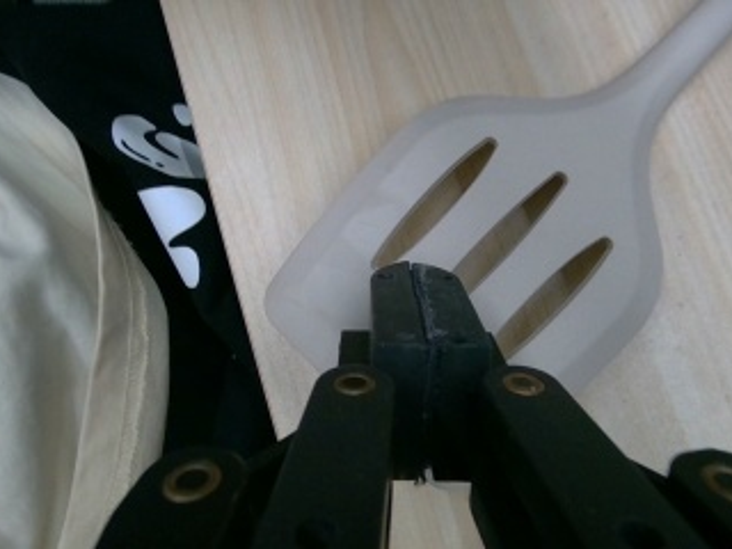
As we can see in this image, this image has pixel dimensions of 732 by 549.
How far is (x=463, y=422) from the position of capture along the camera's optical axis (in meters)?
0.079

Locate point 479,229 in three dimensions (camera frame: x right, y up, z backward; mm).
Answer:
(33, 13, -143)

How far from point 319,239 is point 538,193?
0.066 meters

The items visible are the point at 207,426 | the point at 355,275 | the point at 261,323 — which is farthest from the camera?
the point at 207,426

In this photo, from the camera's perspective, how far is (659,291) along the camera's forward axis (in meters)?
0.138

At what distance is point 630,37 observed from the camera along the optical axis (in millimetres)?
149

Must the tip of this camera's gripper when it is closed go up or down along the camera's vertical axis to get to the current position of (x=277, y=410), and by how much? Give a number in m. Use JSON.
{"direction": "down", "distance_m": 0.034}

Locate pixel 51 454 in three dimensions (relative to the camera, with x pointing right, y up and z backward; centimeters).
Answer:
(-9.8, -5.6, -15.4)

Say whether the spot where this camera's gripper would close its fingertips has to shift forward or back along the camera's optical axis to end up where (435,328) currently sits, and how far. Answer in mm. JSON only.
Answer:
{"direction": "back", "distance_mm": 32}

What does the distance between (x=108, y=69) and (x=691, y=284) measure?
8.52 inches

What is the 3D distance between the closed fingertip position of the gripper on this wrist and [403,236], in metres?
0.038

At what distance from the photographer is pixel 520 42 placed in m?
0.153

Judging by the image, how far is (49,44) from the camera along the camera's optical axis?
0.193 meters

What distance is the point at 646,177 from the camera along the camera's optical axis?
14.3 cm

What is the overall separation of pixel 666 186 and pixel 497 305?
0.060 meters

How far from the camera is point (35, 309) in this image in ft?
0.506

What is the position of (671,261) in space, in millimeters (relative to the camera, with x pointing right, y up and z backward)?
(86, 4, -138)

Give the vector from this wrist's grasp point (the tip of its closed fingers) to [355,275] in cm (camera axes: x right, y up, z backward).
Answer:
(-1.2, 0.6, -1.7)

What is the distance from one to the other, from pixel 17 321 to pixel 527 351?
0.153m

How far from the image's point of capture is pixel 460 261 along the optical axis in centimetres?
14.4

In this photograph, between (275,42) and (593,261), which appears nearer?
(593,261)

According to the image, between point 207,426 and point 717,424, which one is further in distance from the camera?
point 207,426

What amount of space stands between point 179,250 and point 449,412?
11.9 centimetres

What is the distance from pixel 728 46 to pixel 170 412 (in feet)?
0.697

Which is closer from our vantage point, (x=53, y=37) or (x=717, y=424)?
(x=717, y=424)

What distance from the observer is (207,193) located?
17.4 centimetres

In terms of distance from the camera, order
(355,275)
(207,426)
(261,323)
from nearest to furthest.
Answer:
(355,275)
(261,323)
(207,426)
